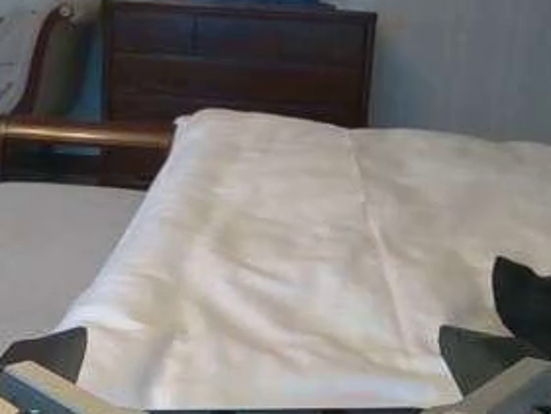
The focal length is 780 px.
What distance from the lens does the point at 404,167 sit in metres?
1.344

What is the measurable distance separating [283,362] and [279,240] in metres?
0.300

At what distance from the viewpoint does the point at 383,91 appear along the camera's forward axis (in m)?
3.775

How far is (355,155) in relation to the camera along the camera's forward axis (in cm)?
139.4

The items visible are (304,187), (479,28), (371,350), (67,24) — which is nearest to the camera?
(371,350)

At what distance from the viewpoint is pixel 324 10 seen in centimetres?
321.2

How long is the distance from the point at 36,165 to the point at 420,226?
2927 mm

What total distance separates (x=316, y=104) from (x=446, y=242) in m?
2.412

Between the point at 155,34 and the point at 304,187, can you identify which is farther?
the point at 155,34

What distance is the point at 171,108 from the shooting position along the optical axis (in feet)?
10.881

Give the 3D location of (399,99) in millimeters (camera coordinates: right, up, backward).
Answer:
(596, 528, -3785)

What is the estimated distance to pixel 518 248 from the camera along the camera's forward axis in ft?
3.127

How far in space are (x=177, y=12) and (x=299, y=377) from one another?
111.20 inches

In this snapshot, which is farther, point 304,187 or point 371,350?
point 304,187

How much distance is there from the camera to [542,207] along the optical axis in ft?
3.792

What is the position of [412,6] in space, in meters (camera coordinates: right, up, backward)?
(0.649, 0.954, -3.678)

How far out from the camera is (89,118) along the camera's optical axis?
364.8 centimetres

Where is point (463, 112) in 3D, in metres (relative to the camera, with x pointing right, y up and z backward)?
(0.908, 0.461, -3.801)

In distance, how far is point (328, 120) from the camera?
3.328 metres

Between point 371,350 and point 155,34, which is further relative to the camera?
point 155,34

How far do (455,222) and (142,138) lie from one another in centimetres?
100.7

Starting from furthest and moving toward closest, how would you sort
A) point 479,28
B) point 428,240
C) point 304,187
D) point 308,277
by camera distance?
point 479,28 > point 304,187 > point 428,240 > point 308,277

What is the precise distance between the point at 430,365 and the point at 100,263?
81.6cm
